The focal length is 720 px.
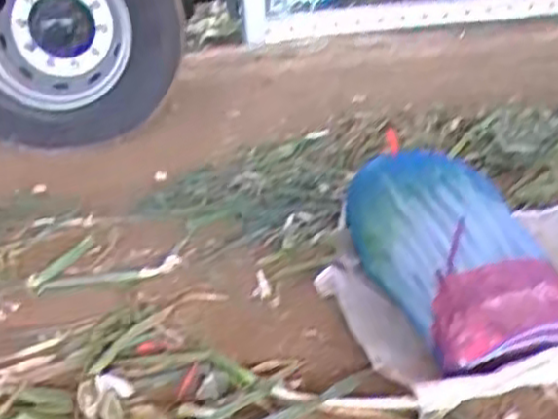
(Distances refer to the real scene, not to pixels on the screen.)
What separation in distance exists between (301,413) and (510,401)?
1.122 ft

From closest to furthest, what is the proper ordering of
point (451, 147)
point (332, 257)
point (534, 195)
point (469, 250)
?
point (469, 250)
point (332, 257)
point (534, 195)
point (451, 147)

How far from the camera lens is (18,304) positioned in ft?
5.00

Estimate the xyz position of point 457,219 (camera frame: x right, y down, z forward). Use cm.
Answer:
(33.3, 1.9, 136.1)

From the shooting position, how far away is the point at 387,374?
48.70 inches

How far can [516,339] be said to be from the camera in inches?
45.80

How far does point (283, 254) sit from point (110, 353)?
525mm

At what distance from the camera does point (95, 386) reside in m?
1.26

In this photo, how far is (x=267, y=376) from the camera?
1253mm

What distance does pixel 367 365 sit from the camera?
1254 mm

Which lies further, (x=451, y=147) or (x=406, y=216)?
(x=451, y=147)

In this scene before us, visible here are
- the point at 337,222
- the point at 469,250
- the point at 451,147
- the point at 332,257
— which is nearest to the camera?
the point at 469,250

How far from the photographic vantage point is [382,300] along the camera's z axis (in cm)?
154.5

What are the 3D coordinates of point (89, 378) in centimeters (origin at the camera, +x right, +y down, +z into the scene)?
(-33.5, 29.8, 127.2)

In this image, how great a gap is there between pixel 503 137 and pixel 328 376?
1316mm

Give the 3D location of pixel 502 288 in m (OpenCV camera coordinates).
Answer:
(0.357, 0.127, 1.162)

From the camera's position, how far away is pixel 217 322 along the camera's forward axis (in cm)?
152.0

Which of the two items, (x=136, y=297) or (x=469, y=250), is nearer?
(x=469, y=250)

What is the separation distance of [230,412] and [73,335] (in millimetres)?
450

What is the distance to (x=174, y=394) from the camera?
4.017 ft

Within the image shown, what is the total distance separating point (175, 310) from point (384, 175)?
58.8 cm

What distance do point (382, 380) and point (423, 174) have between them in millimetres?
470

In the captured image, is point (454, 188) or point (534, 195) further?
point (534, 195)
